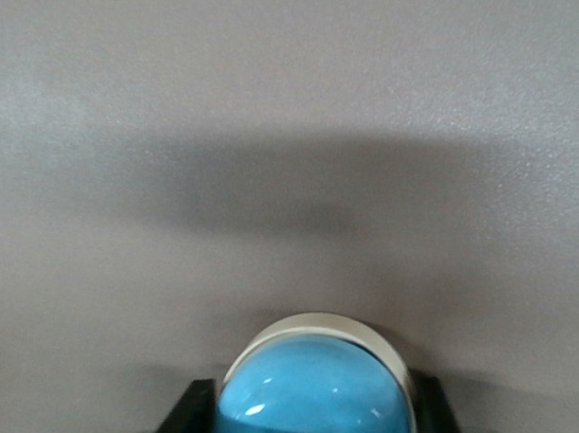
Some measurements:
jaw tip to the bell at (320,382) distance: 43 mm
